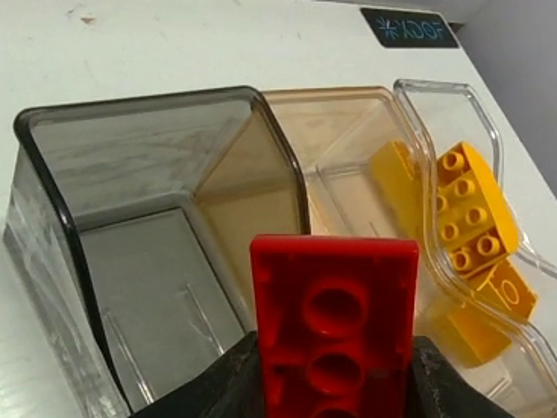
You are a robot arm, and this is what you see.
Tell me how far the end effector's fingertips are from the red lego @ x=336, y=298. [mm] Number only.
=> 34
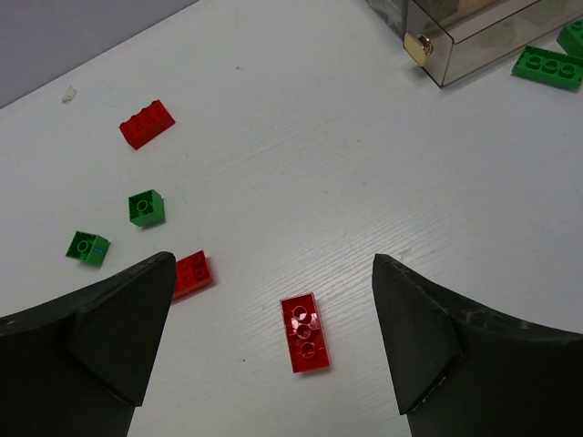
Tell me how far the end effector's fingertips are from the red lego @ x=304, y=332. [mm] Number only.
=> 185
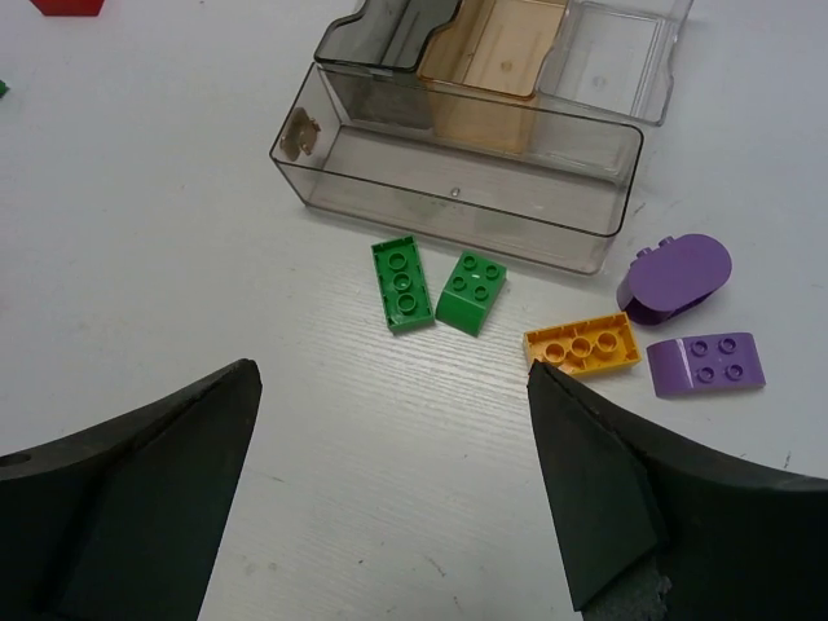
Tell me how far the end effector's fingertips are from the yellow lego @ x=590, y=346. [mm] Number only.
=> 195
